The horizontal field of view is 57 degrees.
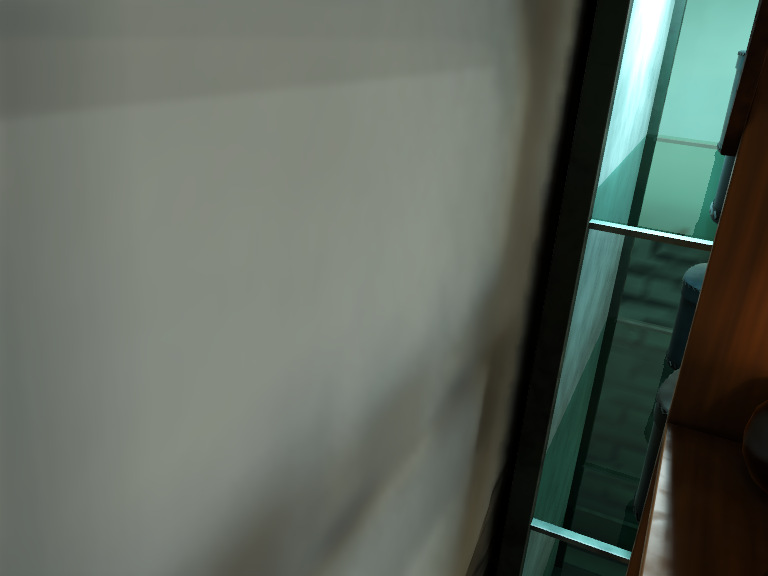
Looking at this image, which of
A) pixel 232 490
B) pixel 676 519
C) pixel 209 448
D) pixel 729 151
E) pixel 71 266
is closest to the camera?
pixel 71 266

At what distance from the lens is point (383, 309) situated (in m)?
0.460

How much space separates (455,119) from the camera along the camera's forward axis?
1.654 ft

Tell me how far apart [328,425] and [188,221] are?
197mm

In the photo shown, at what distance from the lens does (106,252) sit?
0.228 m

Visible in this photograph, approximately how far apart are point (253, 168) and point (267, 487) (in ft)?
0.565

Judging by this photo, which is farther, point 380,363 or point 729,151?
point 729,151

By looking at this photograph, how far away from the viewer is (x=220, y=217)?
279 mm

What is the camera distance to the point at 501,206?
26.98 inches

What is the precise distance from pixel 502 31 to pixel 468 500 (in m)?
0.553

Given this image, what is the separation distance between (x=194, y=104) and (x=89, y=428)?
0.118 m

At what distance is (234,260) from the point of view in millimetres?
294

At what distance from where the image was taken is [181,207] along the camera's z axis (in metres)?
0.256

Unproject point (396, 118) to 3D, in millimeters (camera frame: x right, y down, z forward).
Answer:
(7, -98, 410)

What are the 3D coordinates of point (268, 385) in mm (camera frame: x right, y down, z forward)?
(-56, 48, 345)

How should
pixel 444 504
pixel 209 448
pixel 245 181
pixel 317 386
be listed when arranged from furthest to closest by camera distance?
pixel 444 504 > pixel 317 386 > pixel 209 448 > pixel 245 181

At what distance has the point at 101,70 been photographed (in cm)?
20.9

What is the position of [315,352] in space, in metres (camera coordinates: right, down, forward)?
(-0.037, 0.035, 0.383)

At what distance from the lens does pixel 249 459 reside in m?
0.345

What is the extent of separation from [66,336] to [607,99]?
73.2 cm

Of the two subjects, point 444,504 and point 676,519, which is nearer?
point 676,519

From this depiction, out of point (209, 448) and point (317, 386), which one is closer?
point (209, 448)

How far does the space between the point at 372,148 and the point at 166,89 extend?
0.553 feet
